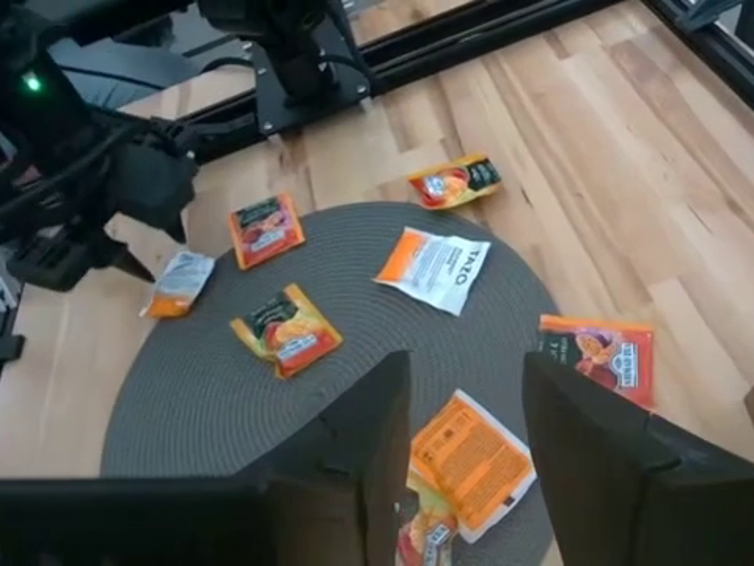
**Question:** Which way, left or right, should the robot turn its wrist to bring the grey disc to the middle of the picture?
a: right b: left
**Answer:** b

**Question:** From the camera's view, is it false that the grey disc is to the right of the gripper?
a: yes b: no
**Answer:** a

